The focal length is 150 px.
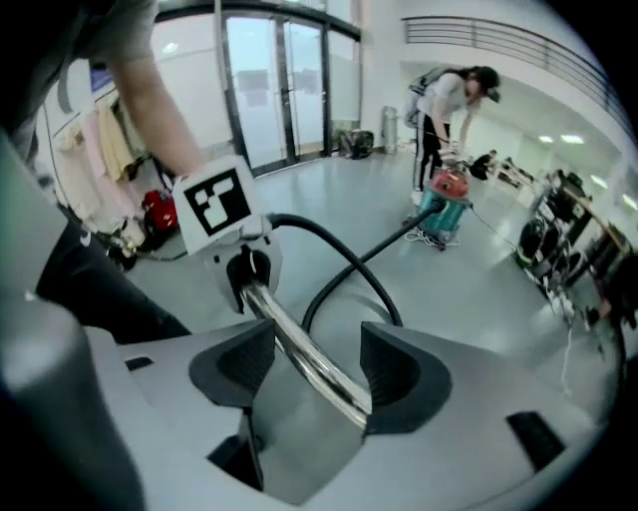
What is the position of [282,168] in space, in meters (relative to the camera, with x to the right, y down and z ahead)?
(-0.543, -1.403, 2.355)

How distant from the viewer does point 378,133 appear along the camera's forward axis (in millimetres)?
2920

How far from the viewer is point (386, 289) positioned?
708 mm

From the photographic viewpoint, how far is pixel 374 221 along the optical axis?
1.131 meters

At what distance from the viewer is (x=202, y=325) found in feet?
2.084

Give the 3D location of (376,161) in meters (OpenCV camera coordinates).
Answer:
(1.190, -1.723, 2.540)

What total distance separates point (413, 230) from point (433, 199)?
276 mm

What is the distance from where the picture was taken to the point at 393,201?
4.428ft

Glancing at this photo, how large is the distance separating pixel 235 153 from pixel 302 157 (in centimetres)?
115.5

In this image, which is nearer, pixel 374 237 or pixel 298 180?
pixel 374 237

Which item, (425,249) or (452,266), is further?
(425,249)

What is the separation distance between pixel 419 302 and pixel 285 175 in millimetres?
2263

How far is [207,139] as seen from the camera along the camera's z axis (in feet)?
4.840

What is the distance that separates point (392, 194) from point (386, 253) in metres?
0.940

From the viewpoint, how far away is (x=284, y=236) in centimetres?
108.2

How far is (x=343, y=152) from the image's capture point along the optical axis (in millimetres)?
2686

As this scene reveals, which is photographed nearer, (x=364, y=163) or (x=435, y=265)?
(x=435, y=265)

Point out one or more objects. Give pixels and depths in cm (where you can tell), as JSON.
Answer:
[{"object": "person", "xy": [449, 99]}, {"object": "wand", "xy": [299, 355]}, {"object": "vacuum cleaner", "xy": [445, 200], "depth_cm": 71.9}]
